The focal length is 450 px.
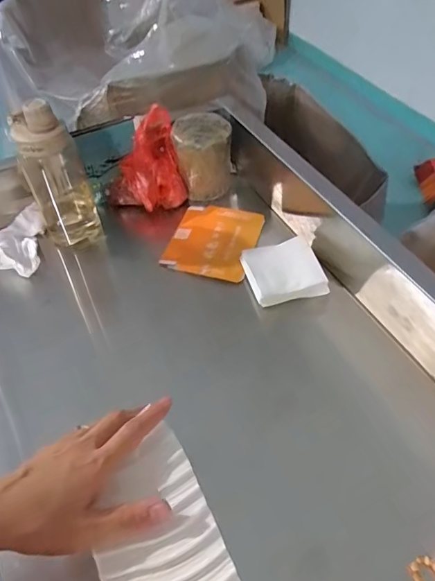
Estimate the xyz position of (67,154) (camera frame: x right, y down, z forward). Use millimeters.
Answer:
(-225, -204, 677)

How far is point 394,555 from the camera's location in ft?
1.49

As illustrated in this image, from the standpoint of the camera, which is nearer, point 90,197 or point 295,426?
point 295,426

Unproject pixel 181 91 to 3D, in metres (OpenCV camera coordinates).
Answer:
(-0.064, -0.356, 0.811)

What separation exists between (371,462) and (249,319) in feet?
0.78

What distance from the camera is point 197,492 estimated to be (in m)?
0.38

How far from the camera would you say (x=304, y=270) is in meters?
0.62

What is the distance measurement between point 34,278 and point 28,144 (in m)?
0.20

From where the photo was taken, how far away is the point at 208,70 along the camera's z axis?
2.639ft

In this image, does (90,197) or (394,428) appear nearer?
(394,428)

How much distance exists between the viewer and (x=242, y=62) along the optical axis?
84.1 cm

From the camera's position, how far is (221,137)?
680 mm

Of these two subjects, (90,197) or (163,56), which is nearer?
(90,197)

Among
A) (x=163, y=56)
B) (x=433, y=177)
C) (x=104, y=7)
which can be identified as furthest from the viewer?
(x=433, y=177)

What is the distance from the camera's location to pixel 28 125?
0.56m

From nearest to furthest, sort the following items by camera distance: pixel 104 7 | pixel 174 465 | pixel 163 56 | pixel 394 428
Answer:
pixel 174 465
pixel 394 428
pixel 163 56
pixel 104 7

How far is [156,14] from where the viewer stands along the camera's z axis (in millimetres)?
980

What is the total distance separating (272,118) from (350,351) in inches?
47.28

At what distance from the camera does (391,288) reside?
0.58 metres

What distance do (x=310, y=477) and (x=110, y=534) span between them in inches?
9.76

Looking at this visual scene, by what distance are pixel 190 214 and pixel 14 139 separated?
0.925 feet

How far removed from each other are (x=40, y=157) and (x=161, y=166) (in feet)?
0.61

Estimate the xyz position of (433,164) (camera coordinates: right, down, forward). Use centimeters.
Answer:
(94.8, -55.2, 198.5)
